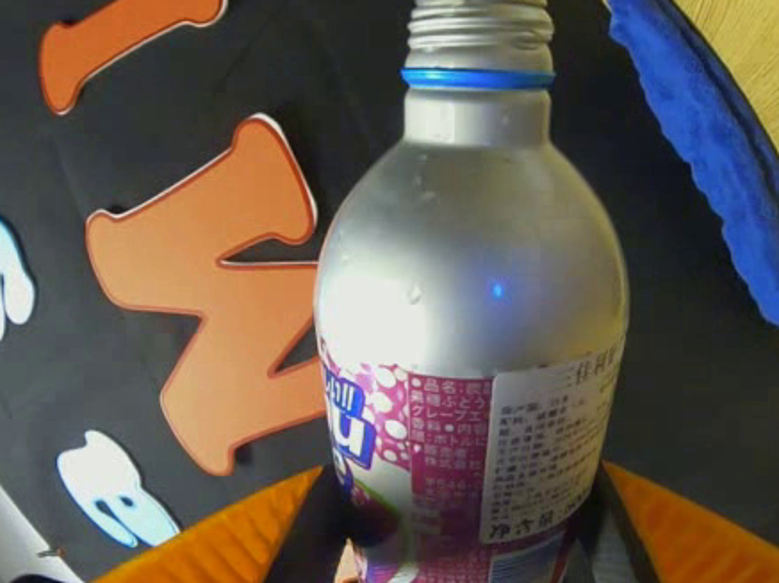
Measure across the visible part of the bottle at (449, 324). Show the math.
True size ≈ 5.6 cm
Edges: (316, 324), (626, 324)
Apparent size = 626 - 316 = 310 px
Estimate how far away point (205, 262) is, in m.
0.594
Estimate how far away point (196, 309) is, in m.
0.594
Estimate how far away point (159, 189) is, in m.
0.610
